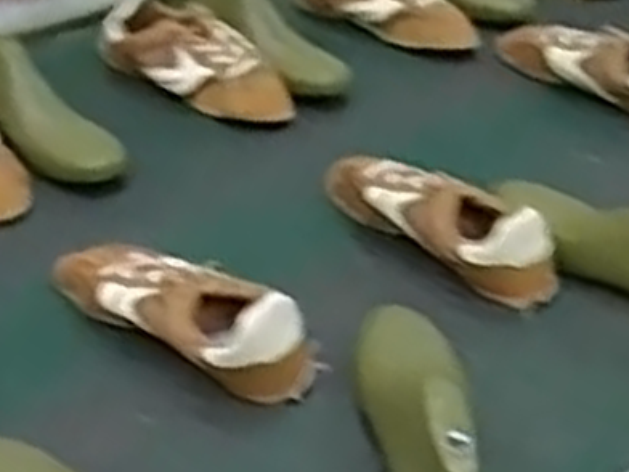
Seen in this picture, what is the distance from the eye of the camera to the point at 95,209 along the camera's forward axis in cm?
118.5

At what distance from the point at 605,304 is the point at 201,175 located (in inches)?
15.90

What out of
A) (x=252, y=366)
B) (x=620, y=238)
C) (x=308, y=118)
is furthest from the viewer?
(x=308, y=118)

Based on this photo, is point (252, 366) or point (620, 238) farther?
point (620, 238)

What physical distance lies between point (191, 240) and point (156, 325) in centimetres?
22.0

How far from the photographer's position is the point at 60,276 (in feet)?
3.44

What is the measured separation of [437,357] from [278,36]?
529 mm

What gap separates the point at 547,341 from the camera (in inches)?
40.56

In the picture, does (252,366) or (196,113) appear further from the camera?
(196,113)

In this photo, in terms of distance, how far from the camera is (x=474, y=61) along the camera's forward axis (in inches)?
57.08

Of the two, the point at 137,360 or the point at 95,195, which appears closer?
the point at 137,360

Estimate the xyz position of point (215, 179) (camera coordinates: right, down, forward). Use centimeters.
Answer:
(-9.5, -5.5, 123.6)

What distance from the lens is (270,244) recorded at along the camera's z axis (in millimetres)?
1149

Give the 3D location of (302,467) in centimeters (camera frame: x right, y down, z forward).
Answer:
(-0.9, 16.9, 93.6)

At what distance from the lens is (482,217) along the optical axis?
1.07 metres

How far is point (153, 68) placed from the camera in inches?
52.44

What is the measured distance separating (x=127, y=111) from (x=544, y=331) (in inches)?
20.30

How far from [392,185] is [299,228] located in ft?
0.31

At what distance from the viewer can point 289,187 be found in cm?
122.6

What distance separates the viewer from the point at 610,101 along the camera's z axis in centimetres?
135.7

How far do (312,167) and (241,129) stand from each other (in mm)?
104

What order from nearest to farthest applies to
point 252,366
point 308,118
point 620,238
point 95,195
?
point 252,366 → point 620,238 → point 95,195 → point 308,118

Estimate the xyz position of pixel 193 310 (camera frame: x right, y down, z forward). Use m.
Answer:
(-0.090, 0.056, 0.957)
